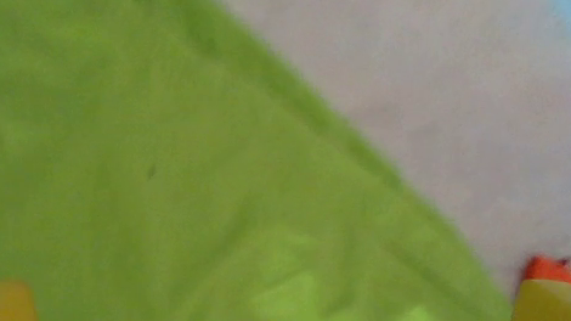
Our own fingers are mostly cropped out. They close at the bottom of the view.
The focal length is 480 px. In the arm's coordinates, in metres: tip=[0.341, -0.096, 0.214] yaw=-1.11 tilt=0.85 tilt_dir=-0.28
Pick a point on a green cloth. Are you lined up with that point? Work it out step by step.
Green cloth: at (168, 234)
Spot straight below the gripper: (58, 238)
Gap right in the image ≈ 0.055 m
Gap up in the image ≈ 0.000 m
Image right, in the arm's axes = (cos(yaw), sin(yaw)) = (cos(-1.11), sin(-1.11)) = (0.445, -0.896)
Image up, in the arm's axes = (-sin(yaw), cos(yaw)) = (0.896, 0.445)
Move = gap right * image right + gap up * image up = 0.055 * (0.445, -0.896) + 0.000 * (0.896, 0.445) = (0.024, -0.049) m
New position = tip + move = (0.341, -0.096) + (0.024, -0.049) = (0.365, -0.145) m
Distance to move = sqrt(0.024^2 + (-0.049)^2) = 0.055 m
Lined up (within 0.02 m)? 0.055 >= 0.02, so no
